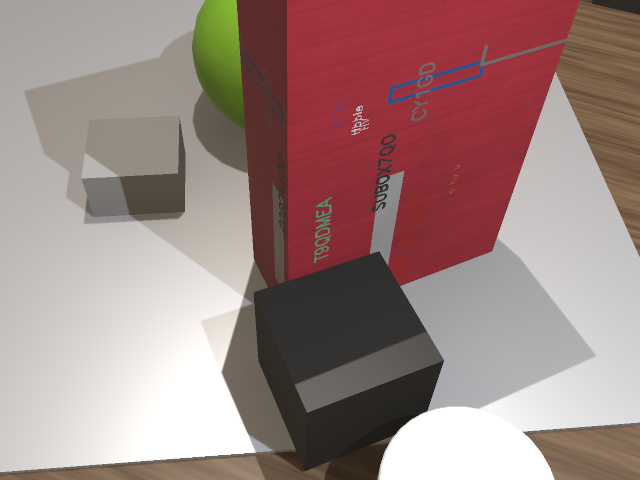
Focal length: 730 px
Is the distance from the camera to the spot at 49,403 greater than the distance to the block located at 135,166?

No

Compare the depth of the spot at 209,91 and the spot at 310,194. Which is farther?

The spot at 209,91

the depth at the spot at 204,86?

30.0 centimeters

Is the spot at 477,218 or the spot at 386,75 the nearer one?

The spot at 386,75

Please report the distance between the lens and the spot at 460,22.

18.7 centimeters

